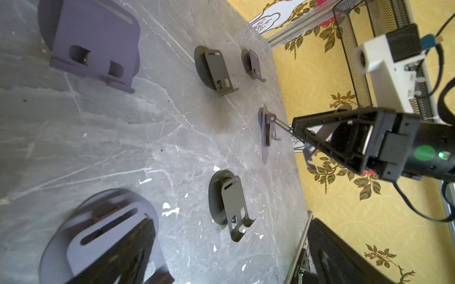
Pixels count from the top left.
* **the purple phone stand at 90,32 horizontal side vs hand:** left
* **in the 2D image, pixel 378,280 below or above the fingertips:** below
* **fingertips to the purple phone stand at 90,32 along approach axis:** 107 mm
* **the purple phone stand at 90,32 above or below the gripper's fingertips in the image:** above
